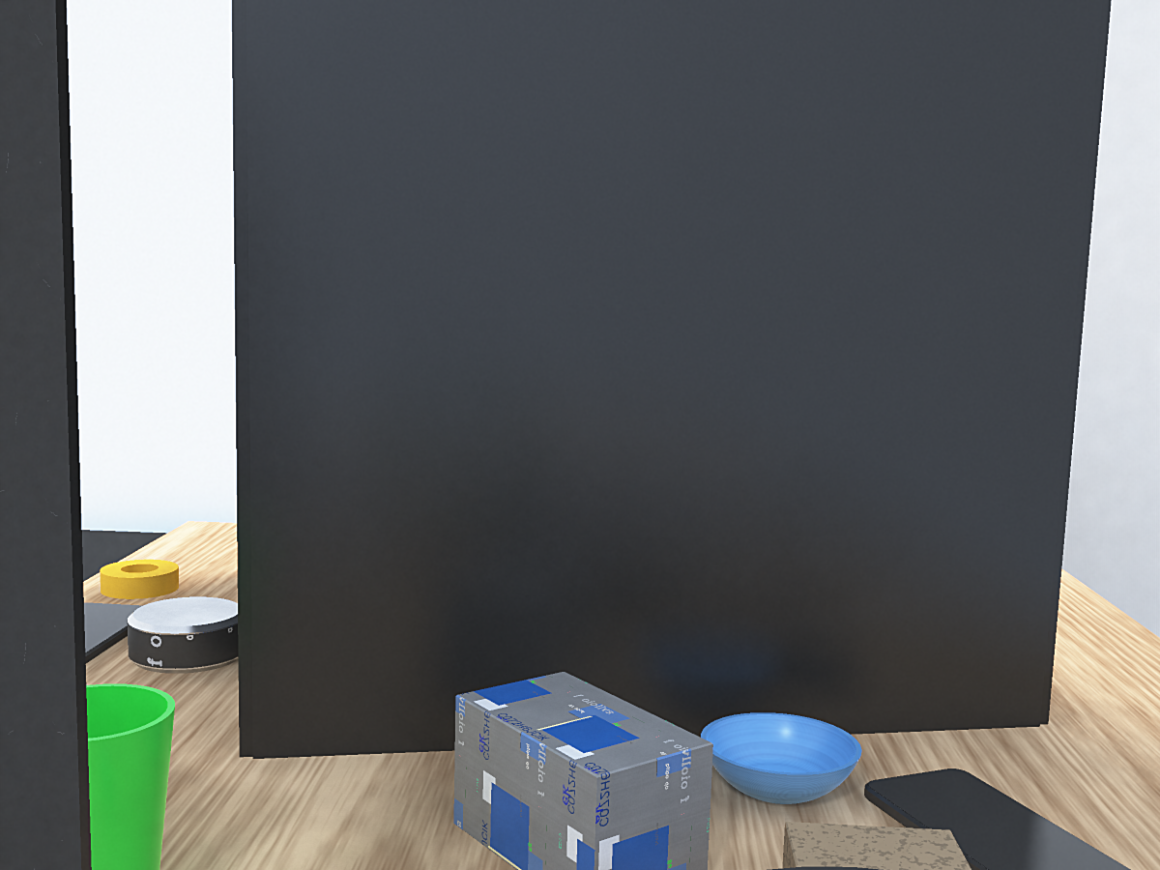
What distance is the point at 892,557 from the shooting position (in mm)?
784

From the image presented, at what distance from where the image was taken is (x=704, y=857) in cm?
59.5

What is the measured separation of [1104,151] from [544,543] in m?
2.997

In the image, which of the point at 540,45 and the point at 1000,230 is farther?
the point at 1000,230

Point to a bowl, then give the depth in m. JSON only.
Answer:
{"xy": [782, 753], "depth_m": 0.739}

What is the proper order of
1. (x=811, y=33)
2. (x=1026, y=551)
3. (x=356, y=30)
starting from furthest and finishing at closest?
(x=1026, y=551) → (x=811, y=33) → (x=356, y=30)

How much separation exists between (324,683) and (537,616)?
5.30 inches

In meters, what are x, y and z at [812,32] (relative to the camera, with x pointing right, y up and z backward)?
(0.139, 0.240, -0.726)

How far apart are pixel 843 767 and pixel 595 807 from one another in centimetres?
18.8

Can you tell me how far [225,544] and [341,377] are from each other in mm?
620

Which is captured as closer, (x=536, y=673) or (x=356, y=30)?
(x=356, y=30)

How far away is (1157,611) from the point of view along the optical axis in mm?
3243

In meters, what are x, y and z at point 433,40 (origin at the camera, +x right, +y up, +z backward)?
(-0.083, 0.224, -0.689)

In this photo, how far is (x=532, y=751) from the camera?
1.926 ft

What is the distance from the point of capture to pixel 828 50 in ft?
2.392

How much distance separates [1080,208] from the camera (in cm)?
77.2

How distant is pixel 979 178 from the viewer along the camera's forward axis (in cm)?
75.7

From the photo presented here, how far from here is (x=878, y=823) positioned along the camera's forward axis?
670 millimetres
